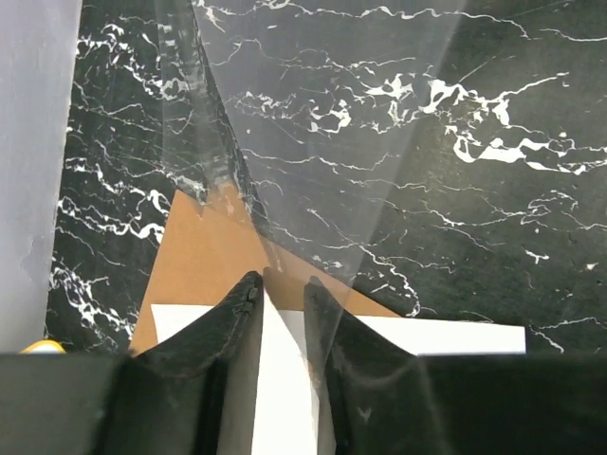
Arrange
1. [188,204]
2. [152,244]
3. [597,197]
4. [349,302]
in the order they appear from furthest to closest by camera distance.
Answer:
[152,244] > [188,204] > [349,302] > [597,197]

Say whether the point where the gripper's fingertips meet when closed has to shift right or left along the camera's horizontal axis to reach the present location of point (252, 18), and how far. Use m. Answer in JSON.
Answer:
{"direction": "left", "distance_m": 0.043}

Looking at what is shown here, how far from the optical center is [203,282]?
0.459 metres

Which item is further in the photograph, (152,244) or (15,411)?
(152,244)

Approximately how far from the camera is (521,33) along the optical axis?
309 mm

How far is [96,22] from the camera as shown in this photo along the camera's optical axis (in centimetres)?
49.9

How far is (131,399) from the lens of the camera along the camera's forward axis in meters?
0.031

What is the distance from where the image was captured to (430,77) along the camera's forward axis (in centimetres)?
34.0

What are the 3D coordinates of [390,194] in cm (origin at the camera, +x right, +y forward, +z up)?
(7.6, 36.3, 2.9)

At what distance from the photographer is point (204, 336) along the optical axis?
0.286ft

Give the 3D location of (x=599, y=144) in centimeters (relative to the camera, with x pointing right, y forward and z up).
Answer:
(20.9, 29.5, 5.9)

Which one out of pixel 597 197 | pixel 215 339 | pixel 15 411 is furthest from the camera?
pixel 597 197

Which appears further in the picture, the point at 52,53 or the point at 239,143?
the point at 52,53

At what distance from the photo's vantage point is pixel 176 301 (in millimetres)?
479

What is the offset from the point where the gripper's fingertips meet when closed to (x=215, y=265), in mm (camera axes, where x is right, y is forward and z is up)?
(-89, 300, -23)

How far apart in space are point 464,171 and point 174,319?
0.354 meters

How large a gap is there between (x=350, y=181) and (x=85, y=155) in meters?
0.367

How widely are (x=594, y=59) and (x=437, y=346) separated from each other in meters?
0.244

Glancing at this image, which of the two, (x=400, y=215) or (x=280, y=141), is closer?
(x=400, y=215)

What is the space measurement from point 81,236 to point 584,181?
566 mm

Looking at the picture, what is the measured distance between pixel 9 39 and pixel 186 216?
0.292 meters

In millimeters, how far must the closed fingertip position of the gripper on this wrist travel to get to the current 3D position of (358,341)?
66

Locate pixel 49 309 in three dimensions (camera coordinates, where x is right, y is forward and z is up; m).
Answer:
(-0.380, 0.595, -0.123)

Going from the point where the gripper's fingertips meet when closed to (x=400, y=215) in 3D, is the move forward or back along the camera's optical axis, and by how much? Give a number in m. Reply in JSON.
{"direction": "forward", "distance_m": 0.211}

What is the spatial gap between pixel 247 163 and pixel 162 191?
12.3cm

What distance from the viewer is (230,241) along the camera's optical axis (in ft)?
1.436

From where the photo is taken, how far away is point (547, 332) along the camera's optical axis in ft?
1.048
